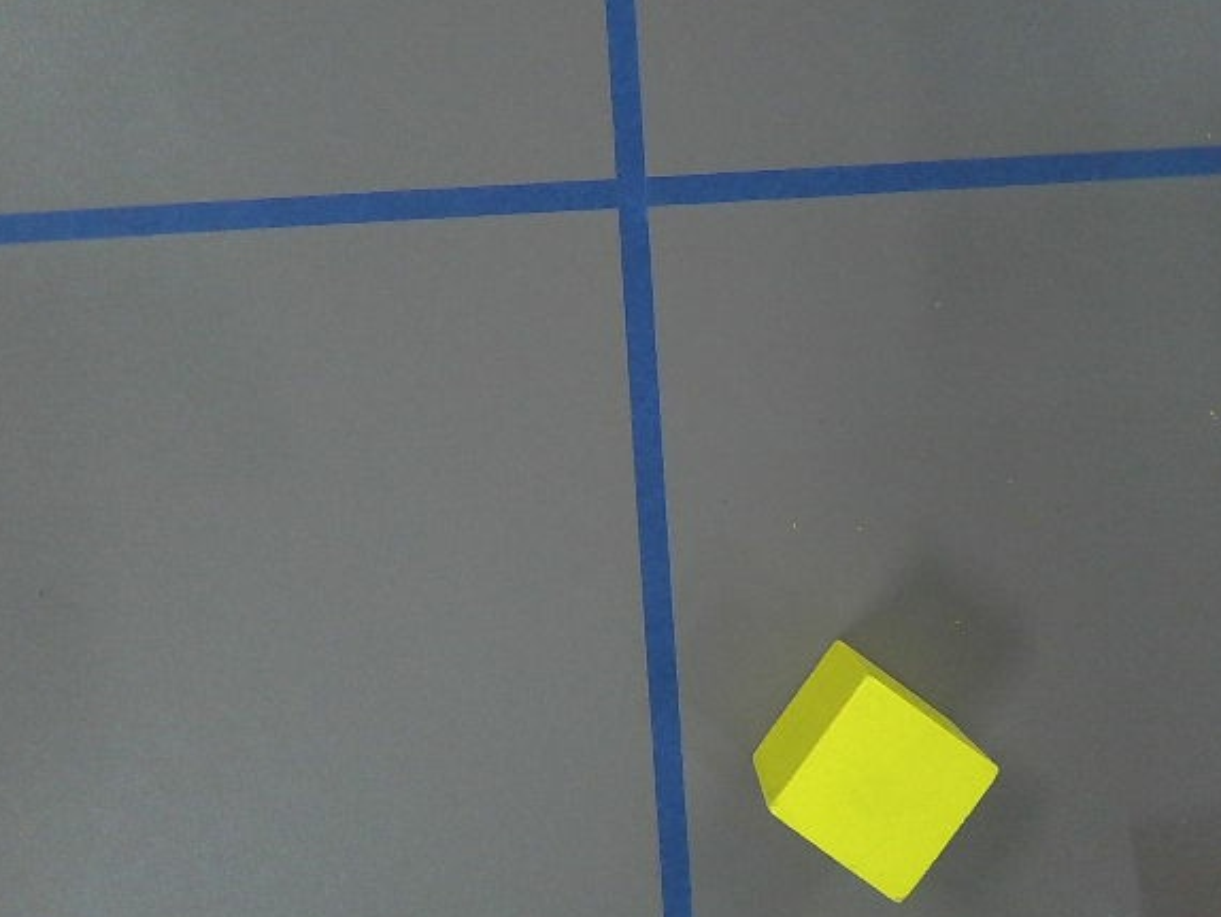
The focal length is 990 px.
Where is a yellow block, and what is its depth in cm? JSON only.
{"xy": [862, 767], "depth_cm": 28.8}
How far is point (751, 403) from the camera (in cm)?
33.5
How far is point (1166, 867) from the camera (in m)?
0.341
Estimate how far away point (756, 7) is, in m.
0.332
